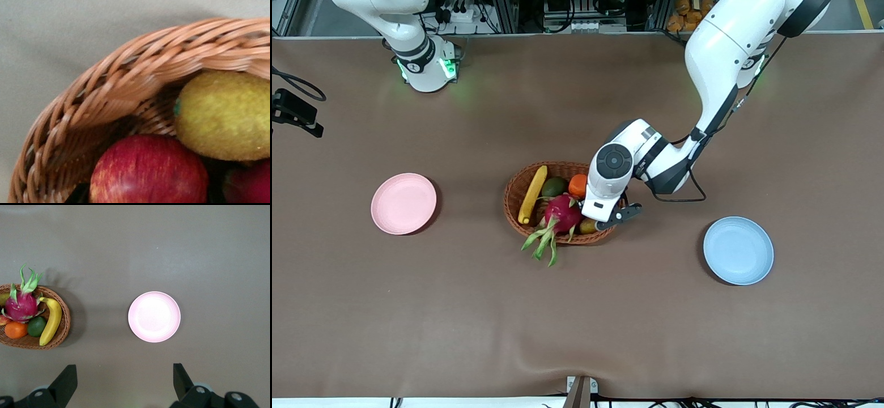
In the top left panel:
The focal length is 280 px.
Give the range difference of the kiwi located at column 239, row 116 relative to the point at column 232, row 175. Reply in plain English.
Just about -0.029m.
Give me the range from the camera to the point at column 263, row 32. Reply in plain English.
Roughly 0.118m.
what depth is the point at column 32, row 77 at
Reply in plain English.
I'd say 0.204m.
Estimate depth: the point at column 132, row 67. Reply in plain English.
Looks like 0.129m.
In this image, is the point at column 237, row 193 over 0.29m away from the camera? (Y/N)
N
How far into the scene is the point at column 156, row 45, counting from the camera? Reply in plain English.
0.122m, roughly.
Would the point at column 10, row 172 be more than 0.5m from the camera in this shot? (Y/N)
N
